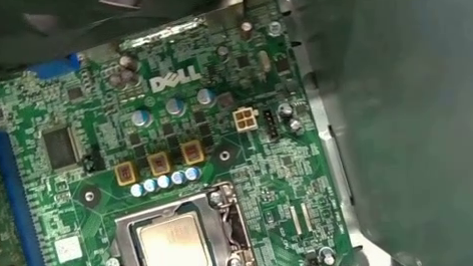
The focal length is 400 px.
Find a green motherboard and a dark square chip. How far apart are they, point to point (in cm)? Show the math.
Green motherboard: at (179, 191), depth ≈ 20.8 cm
Dark square chip: at (59, 139), depth ≈ 21.0 cm
Difference across the image ≈ 7.0 cm
Depth difference = 21.0 - 20.8 = 0.2 cm
Total distance = √(difference across the image² + depth difference²) = √(7.0² + 0.2²) = 7.0 cm
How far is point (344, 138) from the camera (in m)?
0.193
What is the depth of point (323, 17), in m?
0.165
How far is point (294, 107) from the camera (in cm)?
20.5
